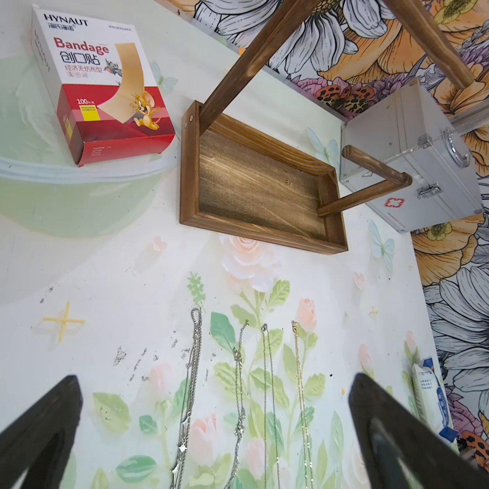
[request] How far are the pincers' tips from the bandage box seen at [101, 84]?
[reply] 29.2cm
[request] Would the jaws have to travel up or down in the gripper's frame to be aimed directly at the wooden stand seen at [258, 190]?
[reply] down
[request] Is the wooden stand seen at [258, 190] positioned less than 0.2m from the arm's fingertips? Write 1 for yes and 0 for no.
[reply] 0
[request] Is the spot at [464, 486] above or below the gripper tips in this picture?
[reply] below
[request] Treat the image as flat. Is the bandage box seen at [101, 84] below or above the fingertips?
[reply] above
